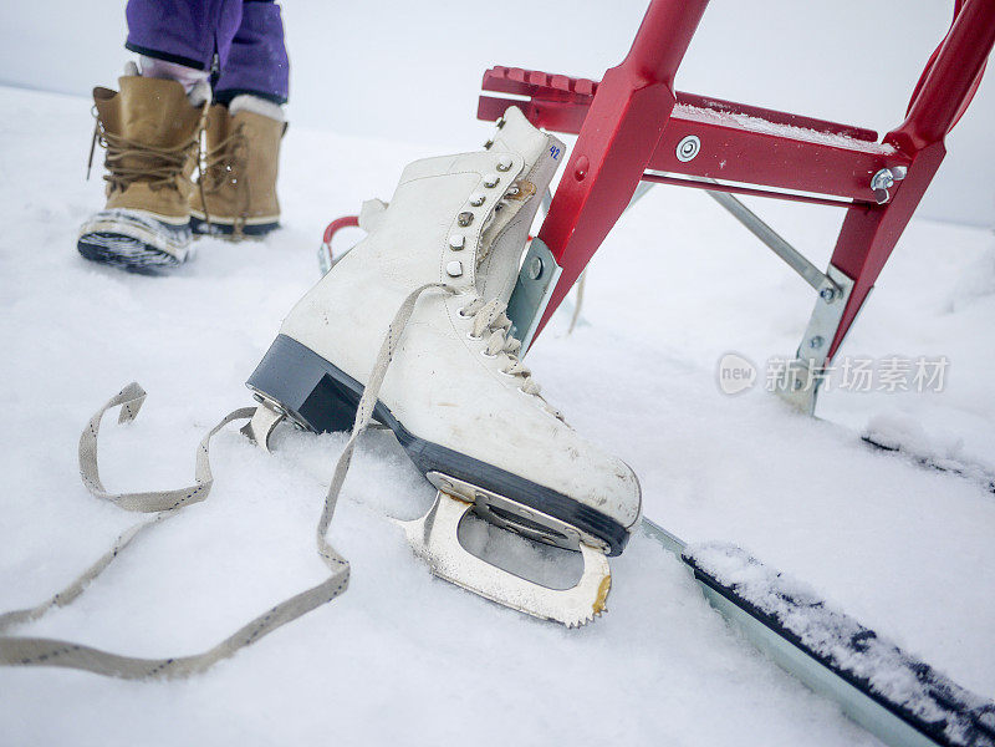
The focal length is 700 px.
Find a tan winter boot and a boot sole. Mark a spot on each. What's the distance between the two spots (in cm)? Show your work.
Tan winter boot: at (144, 174), depth ≈ 81.0 cm
Boot sole: at (340, 402), depth ≈ 50.3 cm
Offset across the image ≈ 38.9 cm
Depth offset = 81.0 - 50.3 = 30.7 cm
Straight-line distance = √(offset across the image² + depth offset²) = √(38.9² + 30.7²) = 49.6 cm
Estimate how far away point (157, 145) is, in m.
0.814
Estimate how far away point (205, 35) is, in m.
0.782
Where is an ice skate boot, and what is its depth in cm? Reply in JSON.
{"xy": [457, 374], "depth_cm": 45.1}
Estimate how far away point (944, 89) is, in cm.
66.1
